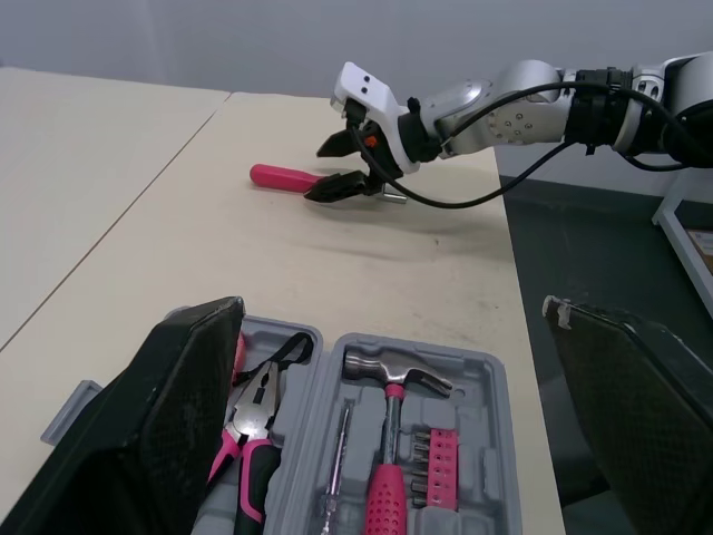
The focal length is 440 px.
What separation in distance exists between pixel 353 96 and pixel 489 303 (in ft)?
0.690

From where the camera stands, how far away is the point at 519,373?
31.6 cm

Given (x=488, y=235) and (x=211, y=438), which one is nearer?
(x=211, y=438)

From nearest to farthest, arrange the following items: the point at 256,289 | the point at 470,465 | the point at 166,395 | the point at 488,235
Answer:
the point at 166,395 < the point at 470,465 < the point at 256,289 < the point at 488,235

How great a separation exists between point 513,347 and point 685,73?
235 mm

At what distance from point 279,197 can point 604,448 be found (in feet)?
1.372

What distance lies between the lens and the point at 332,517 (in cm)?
23.2

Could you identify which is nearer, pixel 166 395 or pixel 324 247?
pixel 166 395

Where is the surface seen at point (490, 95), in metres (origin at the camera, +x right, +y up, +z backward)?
(0.108, 0.140, -0.358)

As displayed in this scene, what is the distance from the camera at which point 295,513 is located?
0.226 meters

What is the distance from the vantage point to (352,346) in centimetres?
30.8

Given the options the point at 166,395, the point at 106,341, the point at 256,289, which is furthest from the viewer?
the point at 256,289

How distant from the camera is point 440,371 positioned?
0.303 metres

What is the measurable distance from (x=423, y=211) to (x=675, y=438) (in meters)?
0.402

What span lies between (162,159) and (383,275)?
31.6 cm

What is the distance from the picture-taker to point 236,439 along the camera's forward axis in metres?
0.255

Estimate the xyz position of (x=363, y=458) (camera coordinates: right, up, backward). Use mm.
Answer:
(3, -110, -252)

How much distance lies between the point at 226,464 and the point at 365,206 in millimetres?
284

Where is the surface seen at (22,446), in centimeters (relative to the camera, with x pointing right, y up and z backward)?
(-20.0, -10.7, -25.8)

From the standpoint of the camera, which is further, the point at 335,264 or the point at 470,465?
the point at 335,264

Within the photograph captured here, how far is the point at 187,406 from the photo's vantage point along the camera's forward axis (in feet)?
0.226

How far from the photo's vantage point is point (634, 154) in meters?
0.350

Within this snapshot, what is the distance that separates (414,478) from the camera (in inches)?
9.82
